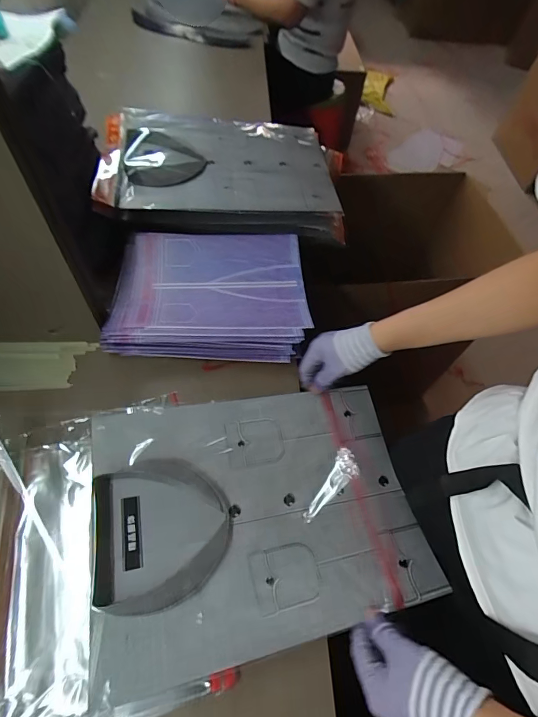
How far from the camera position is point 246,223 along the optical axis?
0.678 m

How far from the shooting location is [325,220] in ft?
2.240

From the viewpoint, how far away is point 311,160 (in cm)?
75.7

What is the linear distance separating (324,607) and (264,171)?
70.7 cm

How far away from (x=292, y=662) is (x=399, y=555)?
16.7 centimetres

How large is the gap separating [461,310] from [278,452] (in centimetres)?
28.0

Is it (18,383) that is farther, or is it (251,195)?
(251,195)

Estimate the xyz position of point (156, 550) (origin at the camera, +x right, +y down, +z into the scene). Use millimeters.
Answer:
(-122, 208, 407)

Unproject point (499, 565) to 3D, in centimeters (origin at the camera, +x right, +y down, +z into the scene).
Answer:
(19.2, 17.2, 31.2)

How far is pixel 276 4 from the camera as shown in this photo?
1407mm

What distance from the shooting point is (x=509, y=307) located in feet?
1.273

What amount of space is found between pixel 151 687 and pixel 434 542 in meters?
0.347

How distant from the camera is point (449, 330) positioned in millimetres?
427

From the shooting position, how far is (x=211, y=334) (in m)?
0.547

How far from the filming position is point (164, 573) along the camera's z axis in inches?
15.52

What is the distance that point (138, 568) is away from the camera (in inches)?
15.43

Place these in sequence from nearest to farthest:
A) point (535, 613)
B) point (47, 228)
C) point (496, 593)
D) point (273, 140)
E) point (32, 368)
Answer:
point (535, 613) → point (496, 593) → point (47, 228) → point (32, 368) → point (273, 140)

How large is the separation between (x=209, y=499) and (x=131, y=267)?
398 mm

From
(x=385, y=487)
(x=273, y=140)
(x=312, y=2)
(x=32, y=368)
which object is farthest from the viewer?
(x=312, y=2)

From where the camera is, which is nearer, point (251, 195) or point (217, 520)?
point (217, 520)

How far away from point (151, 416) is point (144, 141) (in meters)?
0.550

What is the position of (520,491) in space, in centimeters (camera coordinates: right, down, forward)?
(20.8, 11.0, 31.1)

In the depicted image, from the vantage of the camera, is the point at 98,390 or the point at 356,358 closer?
the point at 356,358
